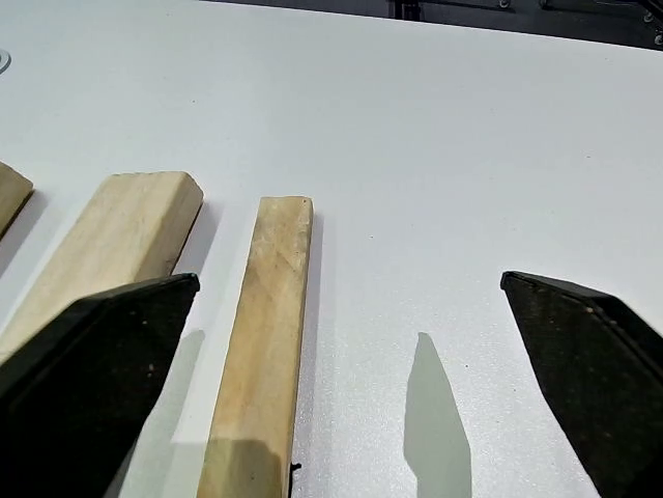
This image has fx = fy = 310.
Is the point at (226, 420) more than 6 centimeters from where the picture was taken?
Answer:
Yes
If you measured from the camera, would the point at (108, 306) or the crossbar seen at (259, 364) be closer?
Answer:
The point at (108, 306)
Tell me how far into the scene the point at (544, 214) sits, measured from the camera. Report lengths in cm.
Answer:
16.8 centimeters
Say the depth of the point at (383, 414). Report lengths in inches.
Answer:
4.5 inches
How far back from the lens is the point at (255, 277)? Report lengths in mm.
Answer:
129 millimeters
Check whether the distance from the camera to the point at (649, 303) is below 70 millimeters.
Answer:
No
